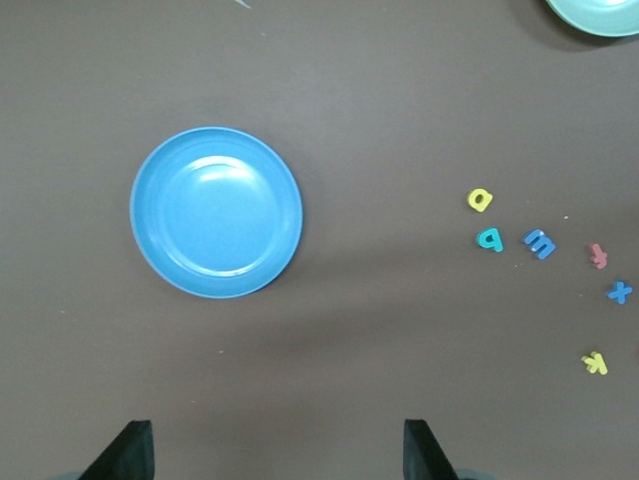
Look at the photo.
Measure the gap from the fingertips to the blue plate seen at (216, 209).
A) 0.570 m
B) 0.851 m
C) 1.271 m
D) 0.382 m

D

